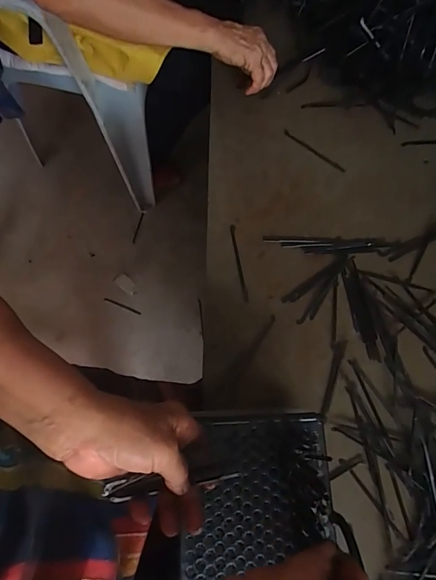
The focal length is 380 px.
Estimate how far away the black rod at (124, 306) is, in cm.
103.4
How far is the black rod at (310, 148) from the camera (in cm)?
58.5
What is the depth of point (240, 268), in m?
0.526
